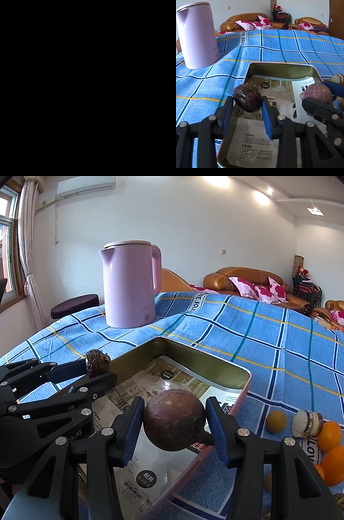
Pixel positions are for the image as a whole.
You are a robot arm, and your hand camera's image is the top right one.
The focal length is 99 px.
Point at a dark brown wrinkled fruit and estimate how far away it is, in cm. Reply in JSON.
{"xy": [247, 98], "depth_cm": 10.2}
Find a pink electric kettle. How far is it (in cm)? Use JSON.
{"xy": [197, 34], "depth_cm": 25.3}
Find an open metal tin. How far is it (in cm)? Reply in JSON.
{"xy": [281, 67], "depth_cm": 20.8}
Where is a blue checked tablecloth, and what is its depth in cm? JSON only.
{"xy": [177, 92], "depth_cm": 20.7}
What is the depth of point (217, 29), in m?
2.255
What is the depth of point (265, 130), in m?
0.133
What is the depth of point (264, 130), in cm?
13.3
